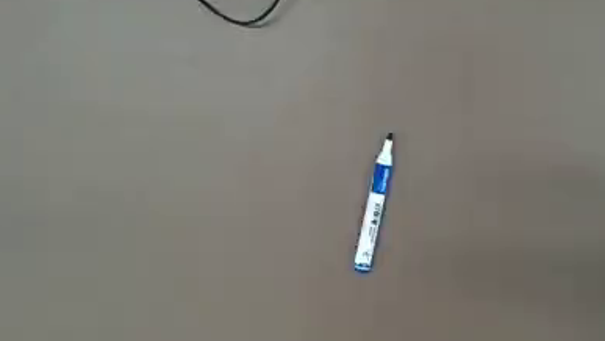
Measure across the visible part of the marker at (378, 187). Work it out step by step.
True size ≈ 13.1 cm
Edge pixels: (361, 270), (389, 135)
Size in pixels = √((389 - 361)² + (270 - 135)²) = 138 px
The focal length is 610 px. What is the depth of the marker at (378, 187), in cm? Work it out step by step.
Distance from the camera = focal length × true size / size in pixels = 610 × 13.1 / 138 = 57.9 cm
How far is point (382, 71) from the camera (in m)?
0.57
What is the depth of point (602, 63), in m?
0.56
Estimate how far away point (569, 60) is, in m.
0.56
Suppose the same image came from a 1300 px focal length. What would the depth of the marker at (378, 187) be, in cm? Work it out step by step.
Distance from the camera = focal length × true size / size in pixels = 1300 × 13.1 / 138 = 123.4 cm
